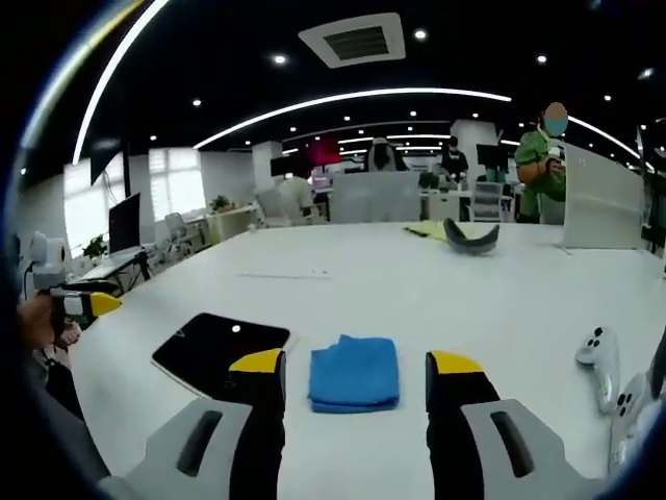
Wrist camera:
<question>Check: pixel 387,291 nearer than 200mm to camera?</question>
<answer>no</answer>
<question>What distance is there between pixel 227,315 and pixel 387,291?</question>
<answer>264mm</answer>
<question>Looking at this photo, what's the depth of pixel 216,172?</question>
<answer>4703mm</answer>
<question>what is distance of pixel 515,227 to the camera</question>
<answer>680mm</answer>
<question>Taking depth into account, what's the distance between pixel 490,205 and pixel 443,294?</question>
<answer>2813mm</answer>
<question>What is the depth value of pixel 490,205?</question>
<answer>2390mm</answer>
